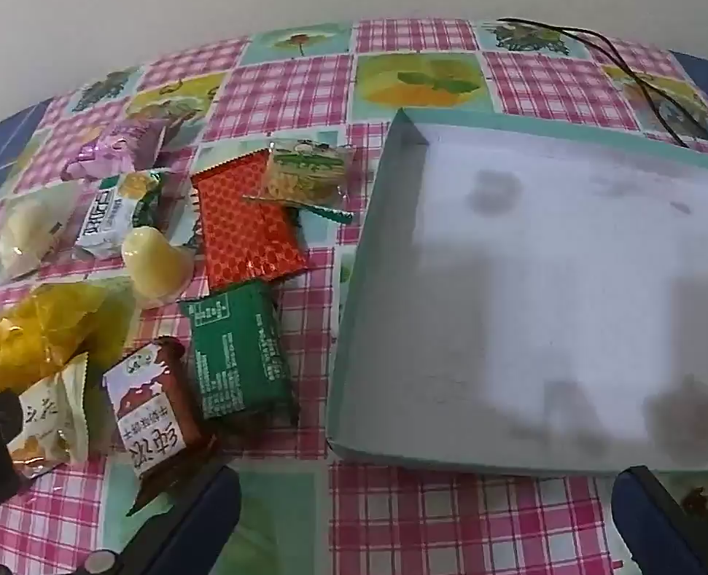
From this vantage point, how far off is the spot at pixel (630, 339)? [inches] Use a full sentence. The estimated depth of the spot at pixel (630, 339) from the camera is 8.0 in.
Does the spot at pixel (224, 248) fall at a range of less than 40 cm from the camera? Yes.
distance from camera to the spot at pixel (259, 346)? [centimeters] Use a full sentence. The distance between the lens and the spot at pixel (259, 346) is 20.3 cm.
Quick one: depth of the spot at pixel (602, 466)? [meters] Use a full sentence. The range from the camera to the spot at pixel (602, 466) is 0.169 m.
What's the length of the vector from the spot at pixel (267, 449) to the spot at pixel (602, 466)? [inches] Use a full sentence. The direct distance between the spot at pixel (267, 449) and the spot at pixel (602, 466) works out to 6.2 in.
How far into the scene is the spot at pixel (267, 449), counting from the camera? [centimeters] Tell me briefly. The depth of the spot at pixel (267, 449) is 19.9 cm.
